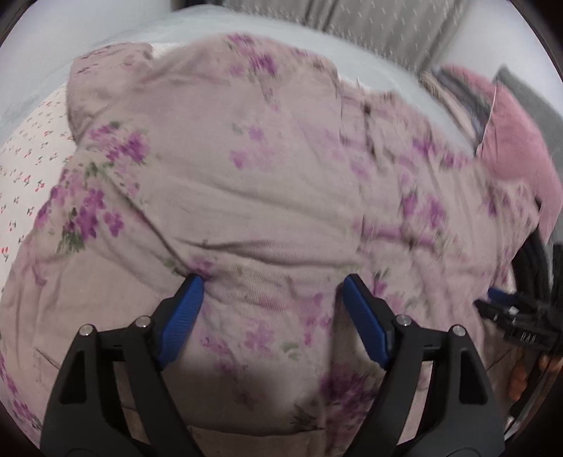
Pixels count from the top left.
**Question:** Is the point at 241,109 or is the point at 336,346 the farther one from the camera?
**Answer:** point at 241,109

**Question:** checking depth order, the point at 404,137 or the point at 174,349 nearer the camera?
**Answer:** point at 174,349

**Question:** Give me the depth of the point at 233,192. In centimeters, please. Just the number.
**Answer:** 12.5

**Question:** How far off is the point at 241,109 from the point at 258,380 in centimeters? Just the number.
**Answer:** 19.3

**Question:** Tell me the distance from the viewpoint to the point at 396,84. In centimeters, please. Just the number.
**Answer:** 56.6

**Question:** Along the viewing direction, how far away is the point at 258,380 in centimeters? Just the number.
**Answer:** 8.1

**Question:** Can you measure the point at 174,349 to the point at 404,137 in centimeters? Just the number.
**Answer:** 32.6

